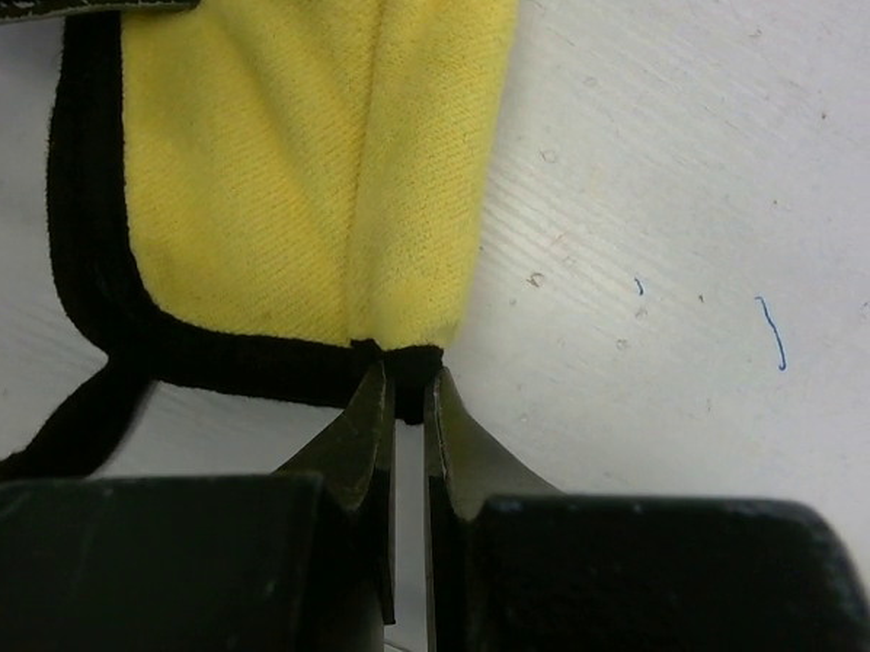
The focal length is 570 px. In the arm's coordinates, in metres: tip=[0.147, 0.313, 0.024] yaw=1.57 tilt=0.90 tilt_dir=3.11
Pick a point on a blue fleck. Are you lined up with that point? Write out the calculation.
Blue fleck: at (771, 323)
Spot straight below the gripper: (409, 375)
Offset right in the image ≈ 0.110 m
Offset up in the image ≈ 0.015 m
Image right, in the arm's axes = (cos(yaw), sin(yaw)) = (cos(1.57), sin(1.57)) = (0.001, 1.000)
Image up, in the arm's axes = (-sin(yaw), cos(yaw)) = (-1.000, 0.001)
Move = offset right × image right + offset up × image up = 0.110 × (0.001, 1.000) + 0.015 × (-1.000, 0.001) = (-0.015, 0.110) m
Target = tip + move = (0.147, 0.313) + (-0.015, 0.110) = (0.132, 0.423) m
Distance to move = √((-0.015)² + 0.110²) = 0.111 m
Lined up (within 0.02 m)? 0.111 ≥ 0.02, so no
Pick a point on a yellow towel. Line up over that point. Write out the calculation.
Yellow towel: at (309, 114)
Spot straight below the gripper: (409, 375)
Offset right in the image ≈ -0.026 m
Offset up in the image ≈ 0.069 m
Image right, in the arm's axes = (cos(yaw), sin(yaw)) = (cos(1.57), sin(1.57)) = (0.001, 1.000)
Image up, in the arm's axes = (-sin(yaw), cos(yaw)) = (-1.000, 0.001)
Move = offset right × image right + offset up × image up = -0.026 × (0.001, 1.000) + 0.069 × (-1.000, 0.001) = (-0.069, -0.026) m
Target = tip + move = (0.147, 0.313) + (-0.069, -0.026) = (0.078, 0.287) m
Distance to move = √((-0.069)² + (-0.026)²) = 0.074 m
Lined up before moving (within 0.02 m)? 0.074 ≥ 0.02, so no
